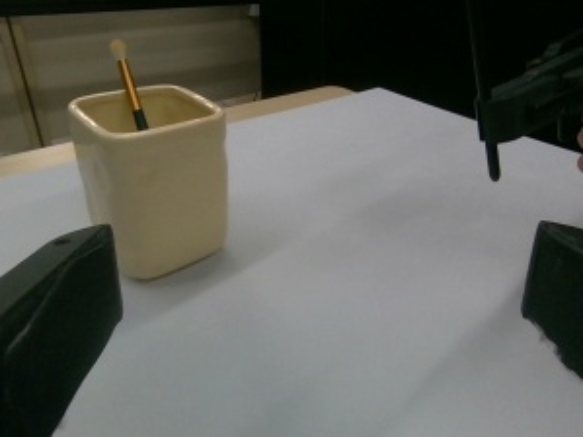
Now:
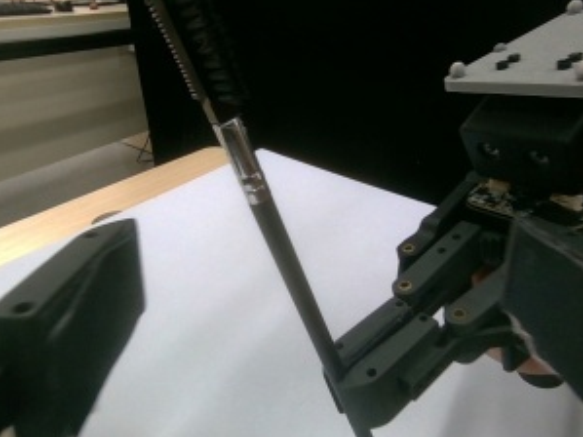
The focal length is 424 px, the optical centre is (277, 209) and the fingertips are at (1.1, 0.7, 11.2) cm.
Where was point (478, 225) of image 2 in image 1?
out of view
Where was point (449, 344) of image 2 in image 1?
[564, 91]
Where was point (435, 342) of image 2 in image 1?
[554, 90]
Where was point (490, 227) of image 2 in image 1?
out of view
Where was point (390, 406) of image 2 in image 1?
[517, 128]
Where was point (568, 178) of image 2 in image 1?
out of view
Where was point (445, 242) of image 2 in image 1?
[566, 55]
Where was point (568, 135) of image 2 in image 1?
out of view
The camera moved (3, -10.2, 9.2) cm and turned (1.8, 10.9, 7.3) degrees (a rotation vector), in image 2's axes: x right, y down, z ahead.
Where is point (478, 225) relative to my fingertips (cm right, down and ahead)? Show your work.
Match in image 1: out of view, so can't triangulate
Estimated depth ≈ 17.6 cm
Right of the camera = (x - centre x) × depth / focal length = (478 - 277) × 17.6 / 424 = 8.3 cm
Down from the camera = (y - centre y) × depth / focal length = (225 - 209) × 17.6 / 424 = 0.7 cm
Offset = (right, down, depth) - fingertips = (8.3, 0.7, 17.6) - (1.1, 0.7, 11.2) = (7.2, 0.0, 6.4) cm
Would the fingertips close on that exact spot? no
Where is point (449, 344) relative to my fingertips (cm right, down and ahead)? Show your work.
Match in image 1: (564, 91)
Lens distortion: small
Without the rotation = (564, 91) rotated by (-1.8, -10.9, -7.3) degrees = (443, 89)
Disparity in y = 89 - 344 = -255 px
Pixels from centre = 89 - 209 = -120 px
Depth = (focal length × move down - pixels from centre × move ahead) / disparity = (424 × (-10.2) - (-120) × 9.2) / (-255) = (-4324.8 - (-1104)) / (-255) = -3220.8 / (-255) = 12.6 cm
Right of the camera = (x - centre x) × depth / focal length = (449 - 277) × 12.6 / 424 = 5.1 cm
Down from the camera = (y - centre y) × depth / focal length = (344 - 209) × 12.6 / 424 = 4.0 cm
Offset = (right, down, depth) - fingertips = (5.1, 4.0, 12.6) - (1.1, 0.7, 11.2) = (4.0, 3.3, 1.4) cm
Would the fingertips close on that exact spot? no
